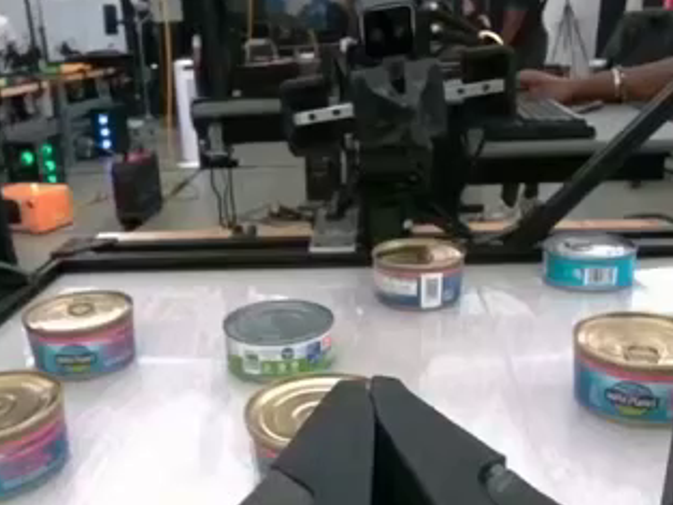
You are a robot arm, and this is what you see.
Q: Along the viewing direction, how far away is the surface at (35, 222), in centimeters? Reply in plain English.
A: The surface at (35, 222) lies at roughly 466.2 cm from the camera.
Q: Tell which is farther away: the surface at (388, 198) or the surface at (342, 452). Reply in plain English.
A: Between the surface at (342, 452) and the surface at (388, 198), the one that lies farther from the camera is the surface at (388, 198).
Q: The surface at (56, 20) vs the surface at (20, 297): is the first one nearer the camera? True or false?
A: false
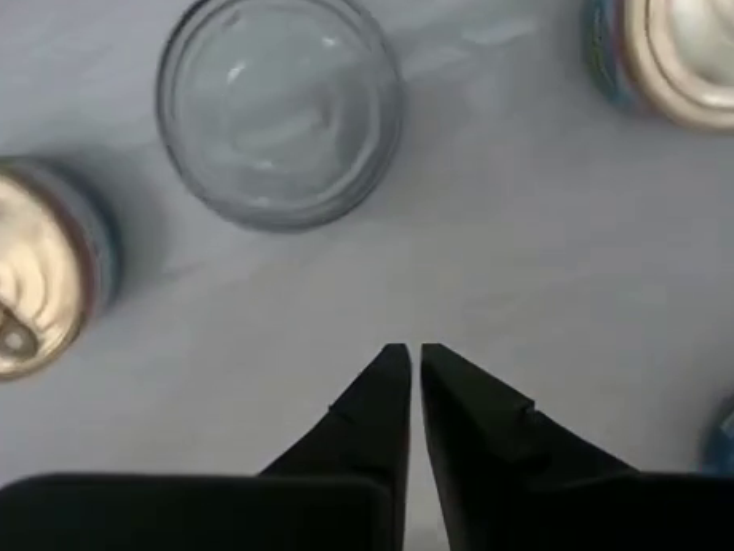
Q: Along the viewing direction, how far away is the surface at (401, 87), in centimeters? Reply in plain English.
A: The surface at (401, 87) lies at roughly 21.0 cm from the camera.
Q: The surface at (608, 61) vs the surface at (133, 270): is the first one nearer the camera? True or false?
A: true
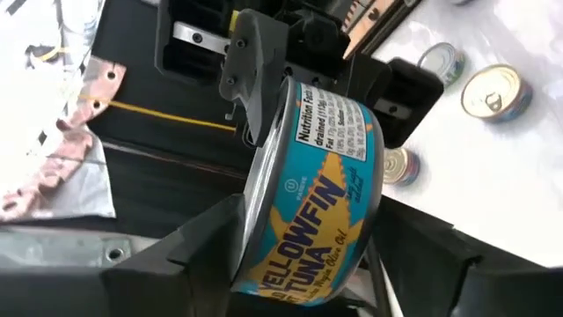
Q: Along the viewing direction, how far away is the surface at (122, 122), in centimeters? Reply in plain English.
A: The surface at (122, 122) lies at roughly 164.4 cm from the camera.
Q: The surface at (212, 121) vs the surface at (532, 33): is the first one nearer the camera? True or false?
A: false
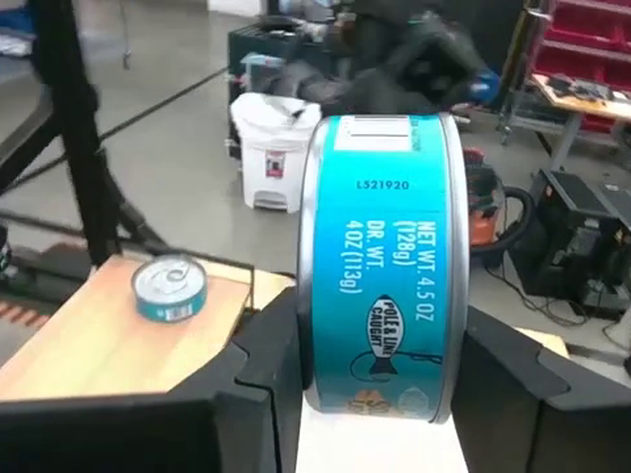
Q: Along the viewing direction, how far away is the surface at (166, 96), in centimeters? Reply in plain English.
A: The surface at (166, 96) lies at roughly 383.8 cm from the camera.
Q: The surface at (614, 350) vs the surface at (247, 354): is the first one nearer the camera? True or false?
A: false
